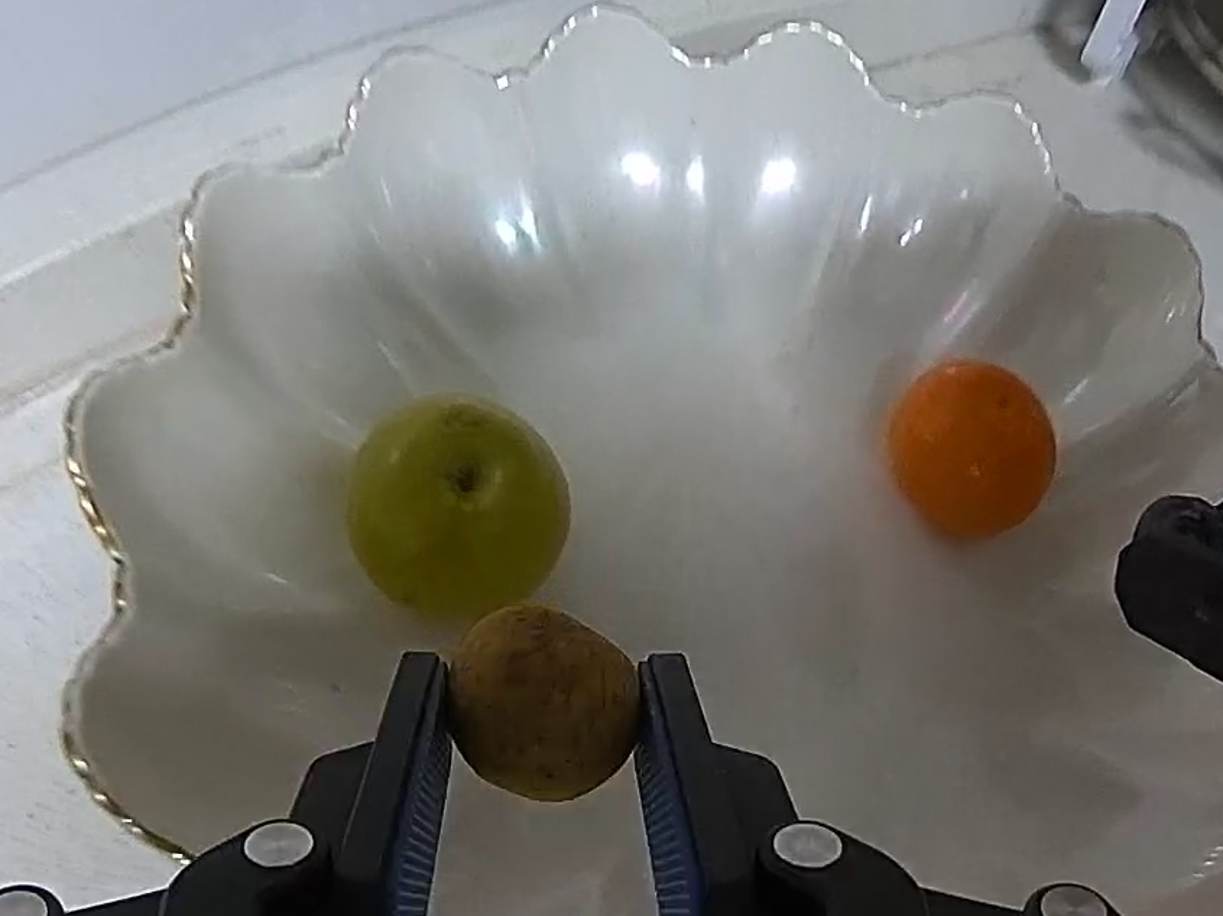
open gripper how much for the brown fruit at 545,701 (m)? 0.026m
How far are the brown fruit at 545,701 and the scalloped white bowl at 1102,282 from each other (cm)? 20.6cm
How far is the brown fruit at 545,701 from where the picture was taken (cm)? 10.8cm
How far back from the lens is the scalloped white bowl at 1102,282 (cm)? 21.3cm
